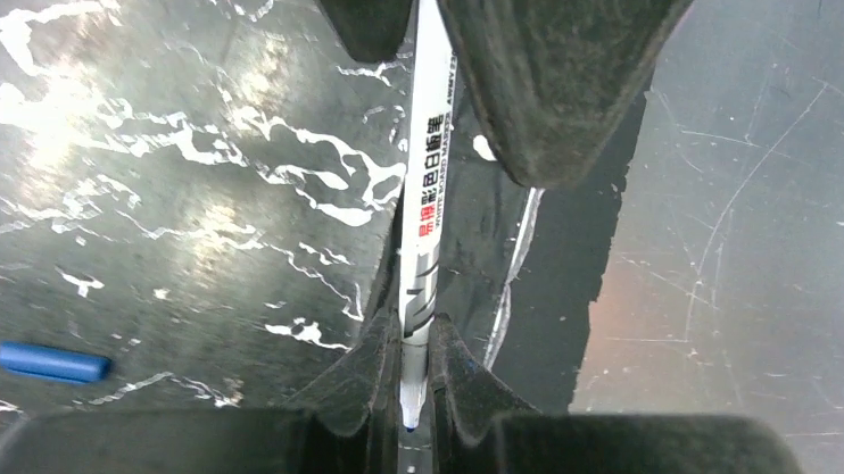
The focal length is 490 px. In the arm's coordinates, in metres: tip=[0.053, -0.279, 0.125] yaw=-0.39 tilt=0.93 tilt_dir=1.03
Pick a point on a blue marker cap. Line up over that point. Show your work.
Blue marker cap: at (31, 359)
Where the gripper would land: (374, 304)
Offset right in the picture ~ -0.154 m
Offset up in the picture ~ -0.024 m
Picture right, in the arm's axes = (cos(yaw), sin(yaw)) = (cos(-0.39), sin(-0.39)) = (0.925, -0.380)
Picture up, in the arm's axes = (-sin(yaw), cos(yaw)) = (0.380, 0.925)
Move = offset right * picture right + offset up * picture up = -0.154 * (0.925, -0.380) + (-0.024) * (0.380, 0.925) = (-0.152, 0.036) m
New position = tip + move = (0.053, -0.279) + (-0.152, 0.036) = (-0.099, -0.243) m
Length of the move = sqrt((-0.152)**2 + 0.036**2) = 0.156 m
Lined up to begin with (within 0.02 m)? 0.156 >= 0.02, so no
